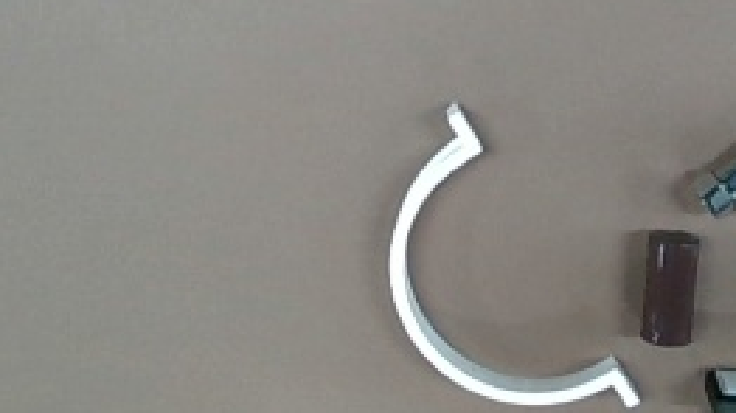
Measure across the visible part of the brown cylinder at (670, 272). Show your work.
True size ≈ 6.4 cm
Edge pixels: (666, 345), (673, 232)
Size in pixels = √((673 - 666)² + (345 - 232)²) = 113 px
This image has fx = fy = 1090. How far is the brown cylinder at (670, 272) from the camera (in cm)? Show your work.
Distance from the camera = focal length · true size / size in pixels = 1090 · 6.4 / 113 = 61.7 cm
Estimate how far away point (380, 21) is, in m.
0.608
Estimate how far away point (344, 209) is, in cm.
62.3
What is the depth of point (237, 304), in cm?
63.0
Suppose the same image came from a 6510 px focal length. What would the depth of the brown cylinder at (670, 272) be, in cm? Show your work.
Distance from the camera = focal length · true size / size in pixels = 6510 · 6.4 / 113 = 368.7 cm
